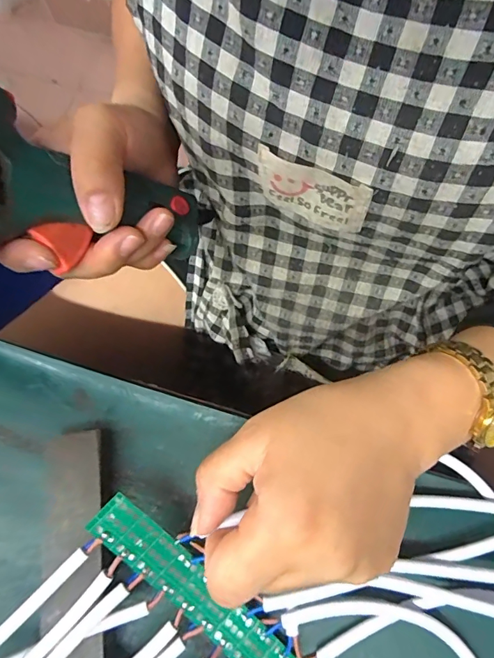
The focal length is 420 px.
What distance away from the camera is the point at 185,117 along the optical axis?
0.731ft

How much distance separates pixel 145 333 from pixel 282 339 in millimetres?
166

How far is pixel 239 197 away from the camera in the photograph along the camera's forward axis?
24.5 centimetres

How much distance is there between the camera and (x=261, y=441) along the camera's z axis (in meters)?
0.179

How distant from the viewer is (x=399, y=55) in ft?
0.526

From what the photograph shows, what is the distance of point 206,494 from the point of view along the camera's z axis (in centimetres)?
18.6

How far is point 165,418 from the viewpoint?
246 mm

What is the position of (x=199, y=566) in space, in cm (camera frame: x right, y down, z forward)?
(-2.2, 11.3, 20.4)

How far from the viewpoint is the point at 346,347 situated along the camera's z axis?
355 millimetres

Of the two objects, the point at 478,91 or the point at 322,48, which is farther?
the point at 322,48

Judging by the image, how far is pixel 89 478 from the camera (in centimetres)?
22.2

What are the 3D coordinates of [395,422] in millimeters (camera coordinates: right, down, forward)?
(66, 41, 183)

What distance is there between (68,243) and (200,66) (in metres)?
0.103

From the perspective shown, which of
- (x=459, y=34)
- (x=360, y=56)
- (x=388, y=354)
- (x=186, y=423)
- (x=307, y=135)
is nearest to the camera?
(x=459, y=34)

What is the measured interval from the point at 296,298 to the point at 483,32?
0.596 feet

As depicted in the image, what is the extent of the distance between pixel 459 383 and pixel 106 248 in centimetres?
18.4

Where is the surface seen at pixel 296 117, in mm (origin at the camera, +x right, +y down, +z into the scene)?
(22, -93, 187)

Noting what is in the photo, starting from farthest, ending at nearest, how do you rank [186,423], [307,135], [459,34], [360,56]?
[186,423], [307,135], [360,56], [459,34]

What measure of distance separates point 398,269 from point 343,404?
113mm

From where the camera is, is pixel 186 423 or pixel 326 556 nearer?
pixel 326 556

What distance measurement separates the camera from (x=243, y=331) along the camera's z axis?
360 millimetres

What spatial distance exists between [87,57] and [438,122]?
5.074 feet

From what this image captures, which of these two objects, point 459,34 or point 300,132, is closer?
point 459,34
